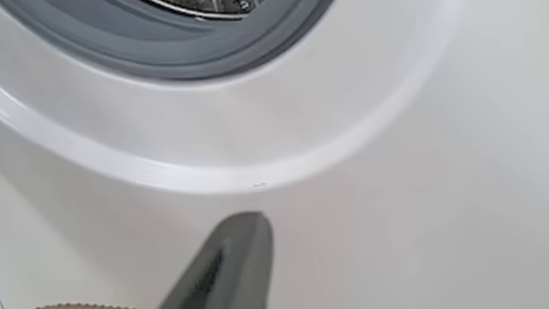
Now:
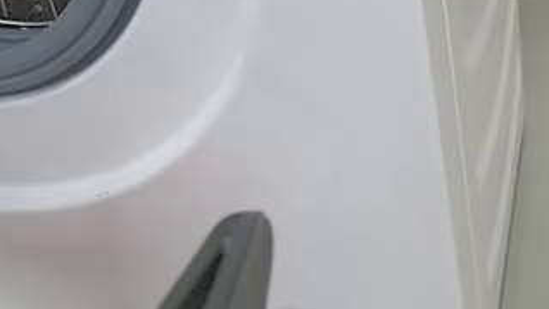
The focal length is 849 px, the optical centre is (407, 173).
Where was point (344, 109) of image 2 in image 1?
[509, 136]
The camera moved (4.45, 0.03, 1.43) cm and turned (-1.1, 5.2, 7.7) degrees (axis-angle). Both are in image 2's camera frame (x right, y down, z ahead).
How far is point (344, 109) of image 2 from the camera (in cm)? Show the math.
Same point in image 1: (509, 136)
Lens distortion: small
With the camera's turn undone = (509, 136) rotated by (1.1, -5.2, -7.7) degrees = (425, 112)
Disparity in x = 425 - 344 = 81 px
Pixels from centre = 425 - 407 = 18 px
Depth = (focal length × move right - pixels from centre × move ahead) / disparity = (849 × 4.45 - 18 × 1.43) / 81 = (3778.05 - 25.74) / 81 = 3752.31 / 81 = 46.3 cm
